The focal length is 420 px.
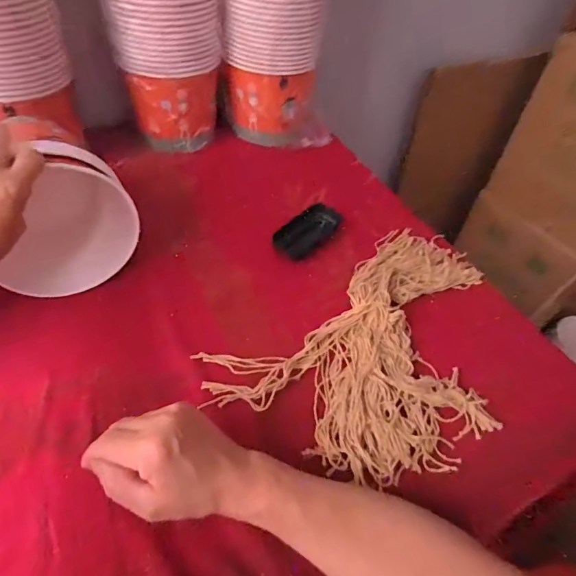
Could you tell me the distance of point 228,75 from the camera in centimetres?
70.7

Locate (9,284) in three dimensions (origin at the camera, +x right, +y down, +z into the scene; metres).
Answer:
(-0.324, -0.004, 0.491)

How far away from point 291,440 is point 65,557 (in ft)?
0.681

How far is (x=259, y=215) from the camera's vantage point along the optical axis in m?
0.663

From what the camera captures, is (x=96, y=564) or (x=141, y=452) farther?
(x=96, y=564)

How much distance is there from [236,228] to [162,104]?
22.4 centimetres

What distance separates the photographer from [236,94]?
0.720 metres

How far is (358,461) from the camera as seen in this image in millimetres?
392

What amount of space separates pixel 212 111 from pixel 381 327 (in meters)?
0.473

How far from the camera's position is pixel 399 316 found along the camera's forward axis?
0.487 m

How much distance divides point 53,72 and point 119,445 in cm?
50.3

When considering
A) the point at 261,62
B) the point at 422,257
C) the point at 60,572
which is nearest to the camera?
the point at 60,572

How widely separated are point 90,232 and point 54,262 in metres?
0.059

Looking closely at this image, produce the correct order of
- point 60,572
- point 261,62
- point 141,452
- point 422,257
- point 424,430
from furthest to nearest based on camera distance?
1. point 261,62
2. point 422,257
3. point 424,430
4. point 60,572
5. point 141,452

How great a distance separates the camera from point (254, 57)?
0.644m

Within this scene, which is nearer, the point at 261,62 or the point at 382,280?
the point at 382,280

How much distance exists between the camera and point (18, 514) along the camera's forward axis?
35.5 cm

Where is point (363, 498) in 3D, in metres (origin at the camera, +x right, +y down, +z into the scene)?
(0.058, 0.161, 0.324)

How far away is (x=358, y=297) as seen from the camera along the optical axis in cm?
50.8

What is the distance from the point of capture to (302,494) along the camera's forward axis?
12.67 inches

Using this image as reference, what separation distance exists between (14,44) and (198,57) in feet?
0.759

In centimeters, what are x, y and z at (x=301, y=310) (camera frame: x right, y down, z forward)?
(1.7, 3.0, 55.2)

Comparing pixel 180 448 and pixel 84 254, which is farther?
pixel 84 254
